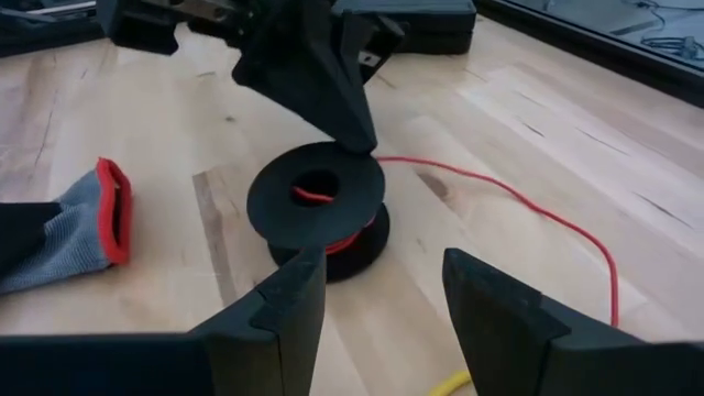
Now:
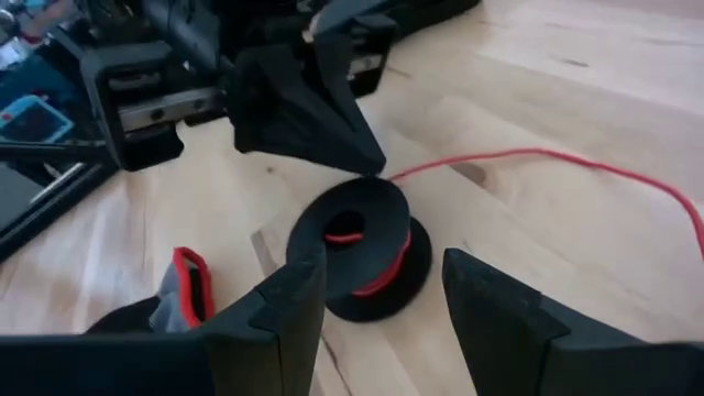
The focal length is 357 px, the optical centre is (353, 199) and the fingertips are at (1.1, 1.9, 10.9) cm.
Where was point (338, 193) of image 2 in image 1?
[320, 153]
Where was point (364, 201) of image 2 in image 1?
[344, 169]
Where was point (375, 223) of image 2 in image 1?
[349, 193]
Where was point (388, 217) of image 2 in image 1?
[364, 191]
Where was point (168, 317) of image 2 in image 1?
[74, 229]
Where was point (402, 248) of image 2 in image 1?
[365, 224]
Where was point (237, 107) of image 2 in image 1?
[260, 34]
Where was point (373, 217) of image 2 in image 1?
[349, 186]
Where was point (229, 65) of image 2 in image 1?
out of view
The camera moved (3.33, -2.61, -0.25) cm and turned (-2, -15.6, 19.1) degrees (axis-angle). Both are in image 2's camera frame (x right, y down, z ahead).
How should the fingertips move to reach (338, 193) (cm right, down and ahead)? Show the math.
Same point in image 1: (320, 153)
Lens distortion: small
With the camera's turn undone = (320, 153) rotated by (2, 15.6, -19.1) degrees = (401, 137)
Disparity in x = 401 − 338 = 63 px
Pixels from centre = 401 − 353 = 48 px
Depth = (focal length × move right − pixels from centre × move ahead) / disparity = (357 × 3.33 − 48 × (-0.25)) / 63 = (1188.81 − (-12)) / 63 = 1200.81 / 63 = 19.1 cm
Right of the camera = (x − centre x) × depth / focal length = (338 − 353) × 19.1 / 357 = -0.8 cm
Down from the camera = (y − centre y) × depth / focal length = (193 − 199) × 19.1 / 357 = -0.3 cm
From the fingertips = (right, down, depth) − fingertips = (-0.8, -0.3, 19.1) − (1.1, 1.9, 10.9) = (-1.9, -2.2, 8.2) cm
If I closed now, would that point be between the fingertips? no
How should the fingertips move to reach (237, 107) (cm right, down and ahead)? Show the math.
Same point in image 1: (260, 34)
Lens distortion: small
With the camera's turn undone = (260, 34) rotated by (2, 15.6, -19.1) degrees = (308, 50)
Disparity in x = 308 − 237 = 71 px
Pixels from centre = 308 − 353 = -45 px
Depth = (focal length × move right − pixels from centre × move ahead) / disparity = (357 × 3.33 − (-45) × (-0.25)) / 71 = (1188.81 − 11.25) / 71 = 1177.56 / 71 = 16.6 cm
Right of the camera = (x − centre x) × depth / focal length = (237 − 353) × 16.6 / 357 = -5.4 cm
Down from the camera = (y − centre y) × depth / focal length = (107 − 199) × 16.6 / 357 = -4.3 cm
From the fingertips = (right, down, depth) − fingertips = (-5.4, -4.3, 16.6) − (1.1, 1.9, 10.9) = (-6.5, -6.2, 5.7) cm
If I closed now, would that point be between the fingertips? no
